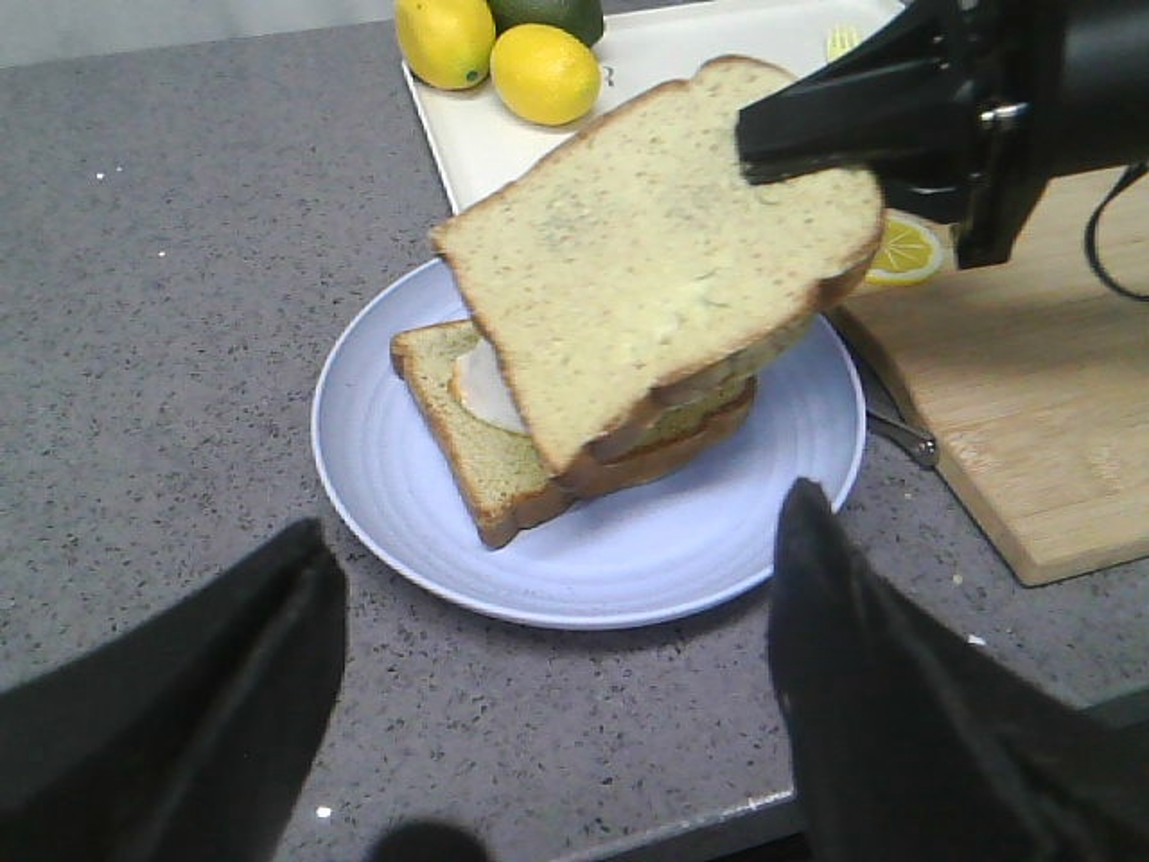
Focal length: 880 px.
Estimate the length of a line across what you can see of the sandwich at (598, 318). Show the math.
Actual size ≈ 18.1 cm
Edges: (432, 430), (822, 170)
Size in pixels = √((822 − 432)² + (430 − 170)²) = 469 px
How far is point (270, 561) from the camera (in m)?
0.10
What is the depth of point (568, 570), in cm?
33.5
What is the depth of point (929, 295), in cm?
42.2
